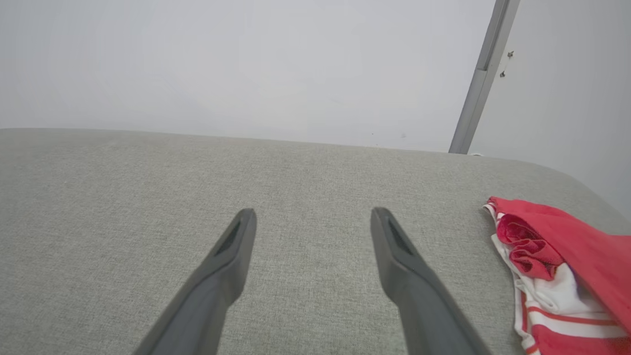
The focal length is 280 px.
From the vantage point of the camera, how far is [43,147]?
0.410 metres

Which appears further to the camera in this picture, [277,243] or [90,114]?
[90,114]

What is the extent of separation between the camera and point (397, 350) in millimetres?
189

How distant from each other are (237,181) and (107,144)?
0.246 meters

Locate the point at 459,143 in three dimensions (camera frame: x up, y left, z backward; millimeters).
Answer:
(78, -329, -653)

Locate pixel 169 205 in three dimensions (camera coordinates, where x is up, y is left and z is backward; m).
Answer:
(-0.029, 0.152, -0.288)

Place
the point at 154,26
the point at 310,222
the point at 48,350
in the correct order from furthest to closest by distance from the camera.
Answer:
the point at 154,26, the point at 310,222, the point at 48,350

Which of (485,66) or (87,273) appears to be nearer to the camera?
(87,273)

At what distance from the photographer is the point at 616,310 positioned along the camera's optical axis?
0.169 meters

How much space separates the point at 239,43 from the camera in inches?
21.49

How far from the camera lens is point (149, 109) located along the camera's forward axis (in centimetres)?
63.1

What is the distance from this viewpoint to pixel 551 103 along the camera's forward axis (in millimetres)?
602

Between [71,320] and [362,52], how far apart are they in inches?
22.04

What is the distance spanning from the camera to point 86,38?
55.0 cm

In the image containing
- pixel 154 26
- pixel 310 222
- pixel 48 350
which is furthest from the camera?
pixel 154 26

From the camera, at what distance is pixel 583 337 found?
0.598 feet

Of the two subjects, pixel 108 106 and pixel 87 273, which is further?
pixel 108 106

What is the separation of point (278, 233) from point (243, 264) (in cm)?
17.9

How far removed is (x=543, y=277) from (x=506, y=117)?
21.19 inches

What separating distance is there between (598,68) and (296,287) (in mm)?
738

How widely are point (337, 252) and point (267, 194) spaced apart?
4.16 inches

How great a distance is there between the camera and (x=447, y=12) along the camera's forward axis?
496mm

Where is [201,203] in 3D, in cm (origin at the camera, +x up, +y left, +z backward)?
(-2.7, 11.9, -29.3)
